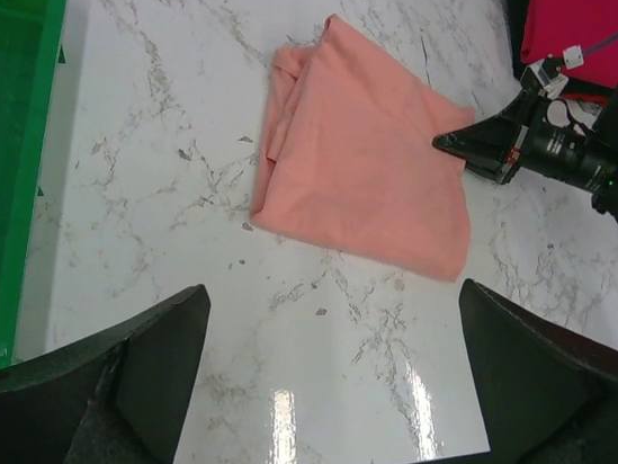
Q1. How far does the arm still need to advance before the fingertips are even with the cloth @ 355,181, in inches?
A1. 10.2 in.

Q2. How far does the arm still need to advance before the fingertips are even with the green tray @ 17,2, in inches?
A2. 12.1 in.

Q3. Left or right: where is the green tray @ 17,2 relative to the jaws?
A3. Left.

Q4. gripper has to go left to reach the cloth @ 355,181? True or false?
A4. False.

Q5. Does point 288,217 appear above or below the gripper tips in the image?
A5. Above.

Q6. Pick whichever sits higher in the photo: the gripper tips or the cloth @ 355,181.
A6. The cloth @ 355,181.

